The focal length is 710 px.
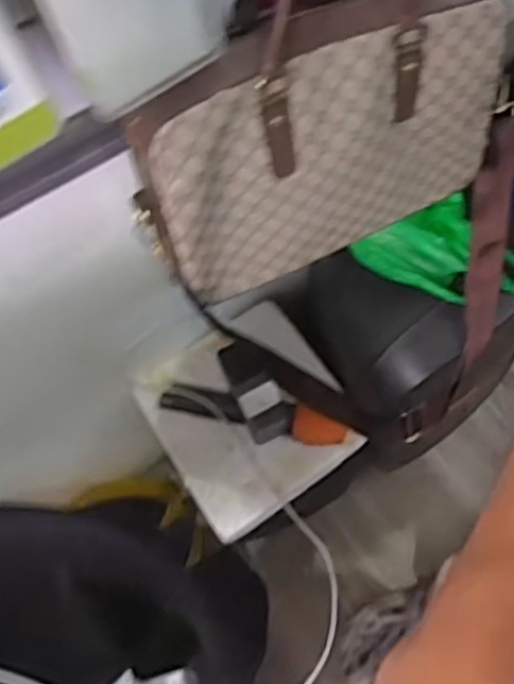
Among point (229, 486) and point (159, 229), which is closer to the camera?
point (159, 229)

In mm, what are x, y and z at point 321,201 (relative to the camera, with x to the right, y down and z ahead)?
(59, -131, 648)

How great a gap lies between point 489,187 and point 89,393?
58.3cm

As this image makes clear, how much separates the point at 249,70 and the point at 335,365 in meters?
0.564

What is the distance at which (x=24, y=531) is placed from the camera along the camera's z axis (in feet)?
1.825

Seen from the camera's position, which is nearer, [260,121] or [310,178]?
[260,121]

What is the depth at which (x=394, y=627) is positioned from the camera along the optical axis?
44.91 inches

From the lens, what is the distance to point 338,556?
4.078 ft

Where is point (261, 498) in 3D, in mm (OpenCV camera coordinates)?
(12, 191, 969)

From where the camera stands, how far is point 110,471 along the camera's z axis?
122.1cm

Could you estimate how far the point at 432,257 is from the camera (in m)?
0.840

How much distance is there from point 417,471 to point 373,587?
0.652 feet

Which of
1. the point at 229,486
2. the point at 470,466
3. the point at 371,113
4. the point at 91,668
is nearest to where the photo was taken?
the point at 371,113

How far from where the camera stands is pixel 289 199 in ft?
2.070

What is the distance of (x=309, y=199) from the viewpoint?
0.640 meters

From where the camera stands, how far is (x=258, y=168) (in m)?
0.585

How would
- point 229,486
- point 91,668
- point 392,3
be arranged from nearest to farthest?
point 392,3, point 91,668, point 229,486

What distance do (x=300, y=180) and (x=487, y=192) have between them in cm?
27.2

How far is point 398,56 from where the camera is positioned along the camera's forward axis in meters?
0.545

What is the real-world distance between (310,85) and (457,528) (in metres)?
0.921

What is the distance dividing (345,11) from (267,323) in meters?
0.605

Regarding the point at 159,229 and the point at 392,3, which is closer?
the point at 392,3

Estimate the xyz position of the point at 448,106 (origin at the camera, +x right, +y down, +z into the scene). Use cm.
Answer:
(17.5, -21.5, 61.4)
